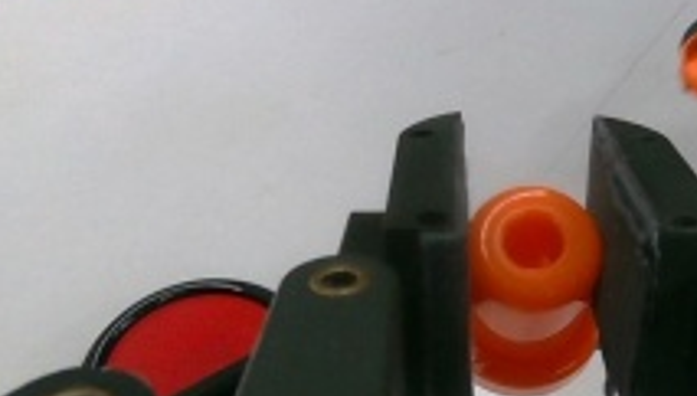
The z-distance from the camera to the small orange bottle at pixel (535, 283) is 0.095m.
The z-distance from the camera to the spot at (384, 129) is 0.320m.
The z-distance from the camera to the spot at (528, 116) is 0.327m.
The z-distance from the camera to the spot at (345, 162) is 0.305m.
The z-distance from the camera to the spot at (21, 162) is 0.308m.
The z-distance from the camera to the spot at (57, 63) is 0.356m.
